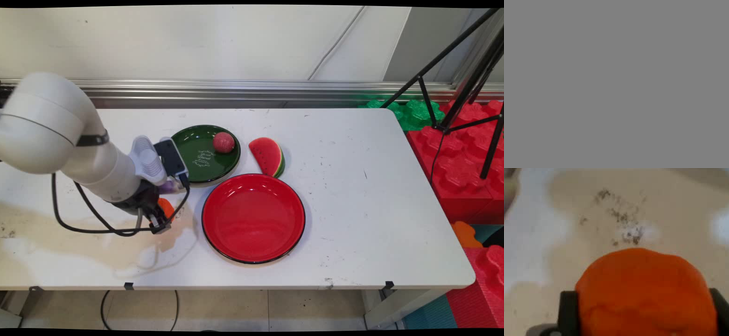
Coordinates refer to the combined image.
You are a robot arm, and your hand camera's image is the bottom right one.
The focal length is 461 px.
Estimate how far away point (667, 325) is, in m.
0.147
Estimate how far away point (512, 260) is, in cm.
27.0
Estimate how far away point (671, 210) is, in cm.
24.5
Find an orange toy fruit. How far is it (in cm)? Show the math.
Position in the image: (647, 312)
Endpoints: (580, 317), (716, 317)
Size in pixels = 716 − 580 = 136 px
Real size ≈ 4.5 cm
Distance from the camera = focal length × real size ÷ size in pixels = 461 × 4.5 ÷ 136 = 15.3 cm
